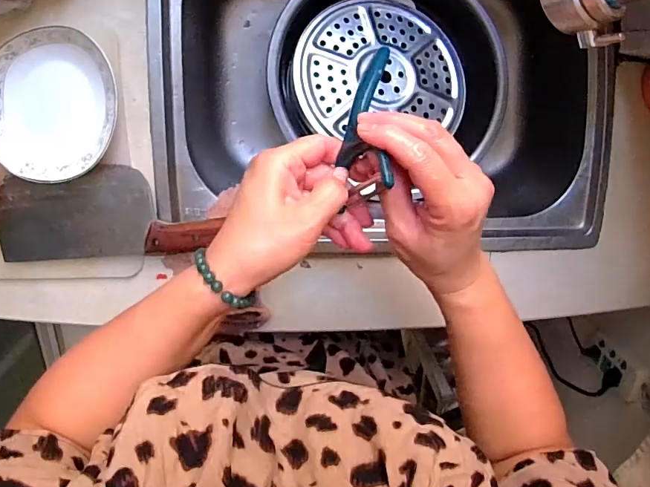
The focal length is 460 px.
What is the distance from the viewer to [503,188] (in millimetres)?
623

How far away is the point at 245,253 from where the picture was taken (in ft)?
0.914

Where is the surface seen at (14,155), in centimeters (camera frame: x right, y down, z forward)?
(-32.4, -9.2, 39.5)

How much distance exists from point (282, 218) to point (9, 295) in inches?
17.02

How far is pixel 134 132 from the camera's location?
1.424ft

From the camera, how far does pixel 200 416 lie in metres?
0.261

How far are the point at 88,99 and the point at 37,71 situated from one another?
71 mm

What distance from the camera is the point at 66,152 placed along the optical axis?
0.409 metres

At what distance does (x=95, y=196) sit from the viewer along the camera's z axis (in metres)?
0.434

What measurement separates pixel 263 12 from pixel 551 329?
1.026m

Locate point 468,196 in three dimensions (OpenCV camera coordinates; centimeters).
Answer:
(8.6, -2.7, 26.3)

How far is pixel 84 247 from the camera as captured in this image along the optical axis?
455mm

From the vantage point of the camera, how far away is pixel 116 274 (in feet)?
1.574

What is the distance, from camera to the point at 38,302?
0.490 m

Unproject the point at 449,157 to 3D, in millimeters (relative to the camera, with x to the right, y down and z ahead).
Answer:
(77, -51, 269)
